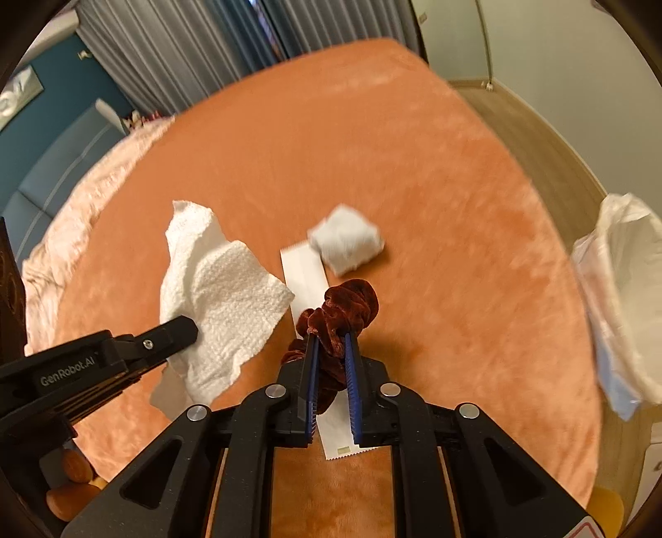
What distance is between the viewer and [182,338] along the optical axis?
0.411 feet

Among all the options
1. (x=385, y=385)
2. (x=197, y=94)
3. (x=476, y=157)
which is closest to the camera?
(x=385, y=385)

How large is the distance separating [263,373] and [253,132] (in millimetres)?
539

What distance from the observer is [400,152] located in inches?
12.46

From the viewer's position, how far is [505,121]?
39.04 inches

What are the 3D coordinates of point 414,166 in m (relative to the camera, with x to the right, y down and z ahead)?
(0.105, -0.142, 0.294)

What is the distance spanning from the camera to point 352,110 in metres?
0.423

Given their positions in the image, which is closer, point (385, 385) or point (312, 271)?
point (385, 385)

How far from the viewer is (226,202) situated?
0.389m

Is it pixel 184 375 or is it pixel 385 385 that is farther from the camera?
pixel 184 375

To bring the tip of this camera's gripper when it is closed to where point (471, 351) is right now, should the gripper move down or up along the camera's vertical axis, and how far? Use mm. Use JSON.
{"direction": "down", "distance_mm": 22}

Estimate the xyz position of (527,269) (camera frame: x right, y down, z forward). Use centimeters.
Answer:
(18.2, -0.8, 19.0)

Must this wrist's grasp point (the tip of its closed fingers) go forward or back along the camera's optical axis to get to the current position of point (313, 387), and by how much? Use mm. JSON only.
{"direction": "back", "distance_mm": 46}

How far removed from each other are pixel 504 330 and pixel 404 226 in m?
0.142

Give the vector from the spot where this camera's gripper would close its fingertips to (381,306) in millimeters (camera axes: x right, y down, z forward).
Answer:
(42, -11, 92)

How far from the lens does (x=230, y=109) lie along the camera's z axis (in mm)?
741

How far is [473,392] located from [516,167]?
29.2 centimetres

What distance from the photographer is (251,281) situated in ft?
0.550

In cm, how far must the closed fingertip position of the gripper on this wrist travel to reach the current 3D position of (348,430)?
9.6

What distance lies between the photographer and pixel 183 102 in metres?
1.473

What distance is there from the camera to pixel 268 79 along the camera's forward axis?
82.8 cm

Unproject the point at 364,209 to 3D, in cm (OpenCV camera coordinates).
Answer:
(3.6, -7.8, 28.3)

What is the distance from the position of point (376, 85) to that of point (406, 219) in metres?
0.443

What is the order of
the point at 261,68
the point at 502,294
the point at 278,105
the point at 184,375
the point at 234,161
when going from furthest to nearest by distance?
the point at 261,68 → the point at 278,105 → the point at 234,161 → the point at 502,294 → the point at 184,375

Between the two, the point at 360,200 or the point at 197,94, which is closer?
the point at 360,200

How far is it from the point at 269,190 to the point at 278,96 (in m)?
0.503

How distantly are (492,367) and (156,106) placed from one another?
2.619m
